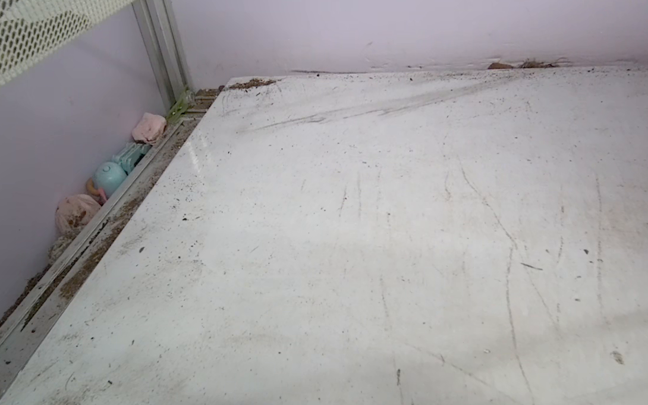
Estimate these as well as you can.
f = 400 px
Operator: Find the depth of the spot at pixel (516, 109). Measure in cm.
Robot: ~35.5 centimeters.
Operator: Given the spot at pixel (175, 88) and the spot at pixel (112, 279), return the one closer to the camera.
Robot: The spot at pixel (112, 279).
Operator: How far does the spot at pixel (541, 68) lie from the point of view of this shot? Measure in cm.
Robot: ~40.3 centimeters.
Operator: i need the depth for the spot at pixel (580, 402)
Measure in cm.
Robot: ~18.1 centimeters.
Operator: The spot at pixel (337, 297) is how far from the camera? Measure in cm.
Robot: ~22.8 centimeters.
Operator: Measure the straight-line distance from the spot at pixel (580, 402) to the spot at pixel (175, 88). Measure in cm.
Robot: ~46.5 centimeters.
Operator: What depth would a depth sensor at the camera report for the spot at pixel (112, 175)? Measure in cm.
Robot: ~37.1 centimeters.
